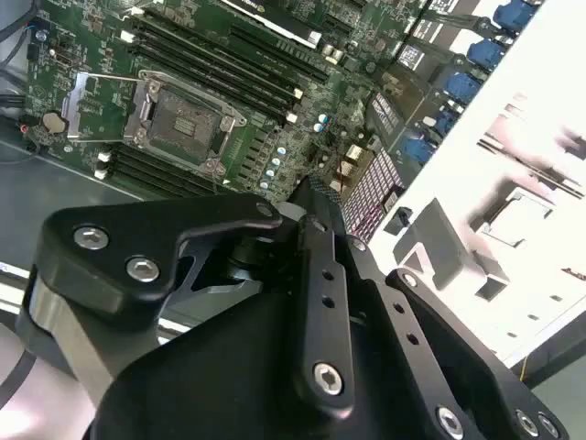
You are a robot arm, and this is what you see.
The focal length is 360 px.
Estimate how far from the lens the spot at 532,220 is. Give it in cm. Reply in plain English.
38 cm or so.

How much farther from the camera is the socket seen at 184,124 than the spot at 390,381, in cm? Reply in plain English.
About 26 cm further away.

Between the spot at 50,332 and the spot at 227,22, what's closest to the camera? Reply in plain English.
The spot at 50,332 is nearer the lens.

Does the camera see the spot at 151,131 at a greater distance than the spot at 386,351?
yes

